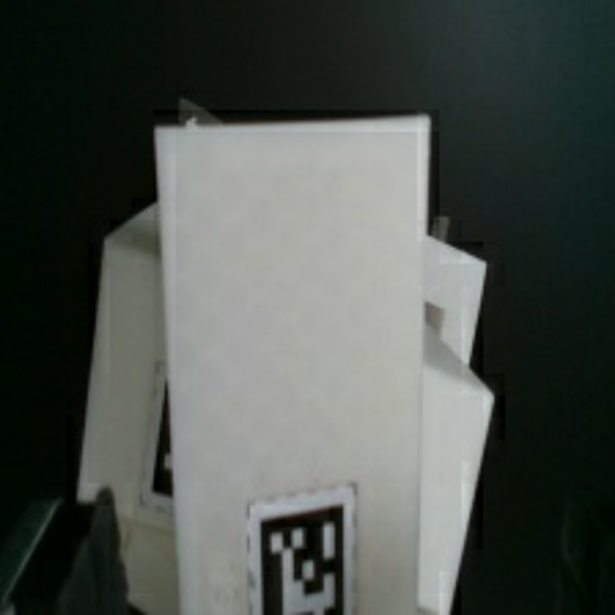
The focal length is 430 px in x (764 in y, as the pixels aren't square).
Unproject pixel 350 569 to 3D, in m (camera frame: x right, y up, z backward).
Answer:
(0.009, -0.036, -0.104)

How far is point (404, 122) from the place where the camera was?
93 millimetres

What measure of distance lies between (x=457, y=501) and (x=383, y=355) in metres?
0.061

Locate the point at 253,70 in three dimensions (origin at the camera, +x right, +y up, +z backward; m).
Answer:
(-0.033, 0.074, -0.246)

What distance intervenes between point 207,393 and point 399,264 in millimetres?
45

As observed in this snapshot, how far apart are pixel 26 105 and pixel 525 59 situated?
0.943ft

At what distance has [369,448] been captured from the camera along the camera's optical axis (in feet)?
0.332

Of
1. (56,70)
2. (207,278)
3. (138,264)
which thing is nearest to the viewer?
(207,278)

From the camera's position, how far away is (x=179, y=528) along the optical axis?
0.315 ft

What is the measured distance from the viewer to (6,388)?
24.7cm

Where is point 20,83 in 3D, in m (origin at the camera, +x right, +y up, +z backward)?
(-0.155, 0.066, -0.231)

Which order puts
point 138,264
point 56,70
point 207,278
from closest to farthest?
point 207,278 < point 138,264 < point 56,70

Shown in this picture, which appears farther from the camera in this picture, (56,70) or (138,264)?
(56,70)

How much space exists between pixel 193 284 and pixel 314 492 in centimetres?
3.8

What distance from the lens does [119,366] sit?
0.399 ft

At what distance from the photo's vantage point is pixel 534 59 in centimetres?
26.8

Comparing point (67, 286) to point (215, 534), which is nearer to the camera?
point (215, 534)

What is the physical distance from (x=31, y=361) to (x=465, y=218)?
10.30 inches

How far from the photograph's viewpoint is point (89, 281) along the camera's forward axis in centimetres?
24.7

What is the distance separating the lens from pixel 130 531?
128mm

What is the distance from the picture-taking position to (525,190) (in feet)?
0.907

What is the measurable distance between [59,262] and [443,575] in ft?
0.721

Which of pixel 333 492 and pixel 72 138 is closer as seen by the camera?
pixel 333 492
